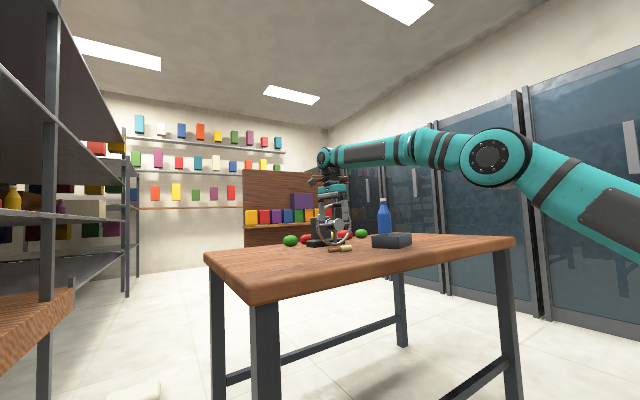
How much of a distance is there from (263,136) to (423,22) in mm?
4008

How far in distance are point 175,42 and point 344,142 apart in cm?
406.8

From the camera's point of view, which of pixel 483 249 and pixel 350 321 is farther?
pixel 350 321

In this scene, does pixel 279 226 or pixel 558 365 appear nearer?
pixel 558 365

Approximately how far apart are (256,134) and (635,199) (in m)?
6.199

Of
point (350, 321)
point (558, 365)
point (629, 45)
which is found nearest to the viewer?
point (558, 365)

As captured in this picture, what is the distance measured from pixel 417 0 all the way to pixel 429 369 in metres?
3.655

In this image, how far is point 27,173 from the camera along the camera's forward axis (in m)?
2.453

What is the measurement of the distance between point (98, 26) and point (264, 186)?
9.265 ft

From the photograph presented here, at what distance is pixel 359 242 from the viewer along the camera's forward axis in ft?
4.171

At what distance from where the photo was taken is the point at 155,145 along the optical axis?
4920mm

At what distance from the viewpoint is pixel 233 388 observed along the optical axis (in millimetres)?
1377

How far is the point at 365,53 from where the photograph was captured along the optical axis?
386.5cm

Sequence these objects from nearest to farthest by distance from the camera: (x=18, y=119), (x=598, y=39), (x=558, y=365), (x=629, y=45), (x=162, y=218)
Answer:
(x=18, y=119) → (x=558, y=365) → (x=629, y=45) → (x=598, y=39) → (x=162, y=218)

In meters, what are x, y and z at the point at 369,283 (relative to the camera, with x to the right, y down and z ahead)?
(0.662, 1.117, 3.350)

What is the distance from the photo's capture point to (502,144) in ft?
1.546

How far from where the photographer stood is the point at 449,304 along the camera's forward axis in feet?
8.091

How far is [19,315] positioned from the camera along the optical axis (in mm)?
1064

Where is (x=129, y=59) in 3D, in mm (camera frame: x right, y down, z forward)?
(-2831, -2088, 3722)

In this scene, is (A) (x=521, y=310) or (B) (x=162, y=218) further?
(B) (x=162, y=218)

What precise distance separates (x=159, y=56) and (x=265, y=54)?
1562 mm

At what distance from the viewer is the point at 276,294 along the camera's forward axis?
56.5cm

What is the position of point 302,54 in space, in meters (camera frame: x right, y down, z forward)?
(-0.267, -2.220, 3.820)
